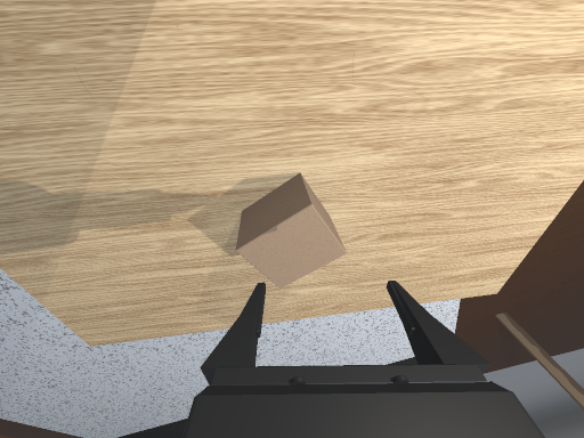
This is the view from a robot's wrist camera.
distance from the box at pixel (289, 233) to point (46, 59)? About 21.2 centimetres.
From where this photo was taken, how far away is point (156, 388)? About 45.3 centimetres.
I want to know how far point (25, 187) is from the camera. About 19.9 centimetres.
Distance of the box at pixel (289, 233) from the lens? About 17.8 centimetres.
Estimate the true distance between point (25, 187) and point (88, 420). About 63.0 centimetres.
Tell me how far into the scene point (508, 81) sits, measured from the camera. About 19.2 centimetres.
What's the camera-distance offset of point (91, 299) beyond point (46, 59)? About 13.5 centimetres.
